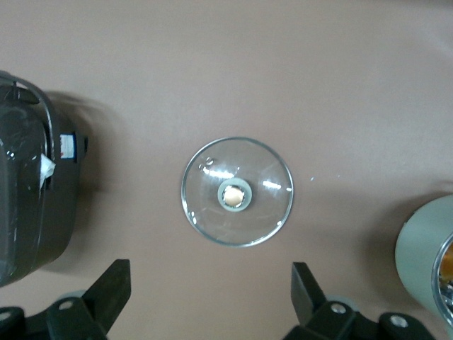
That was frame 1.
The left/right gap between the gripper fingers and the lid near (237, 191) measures 3 cm to the right.
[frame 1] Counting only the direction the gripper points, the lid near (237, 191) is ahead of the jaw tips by 38 cm.
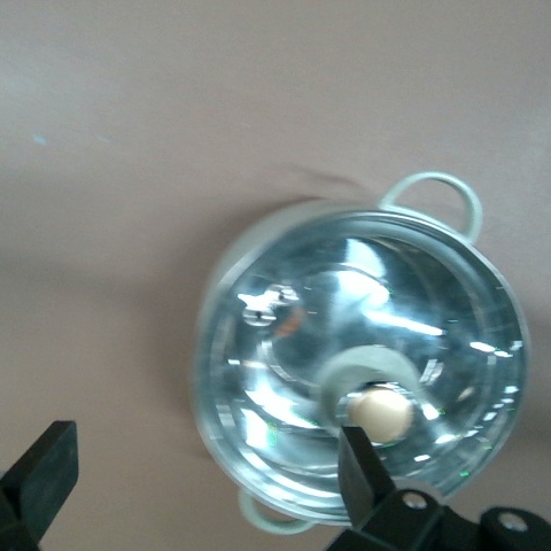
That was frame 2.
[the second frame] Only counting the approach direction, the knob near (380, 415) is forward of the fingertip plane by 10 cm.
